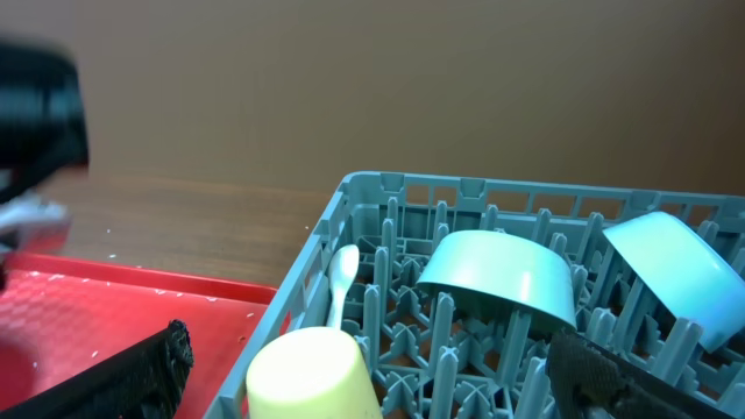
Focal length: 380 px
### Is the red tray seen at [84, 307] on the gripper's right or left side?
left

### How far ahead, along the approach direction, is the red tray from the gripper fingers?
227 mm

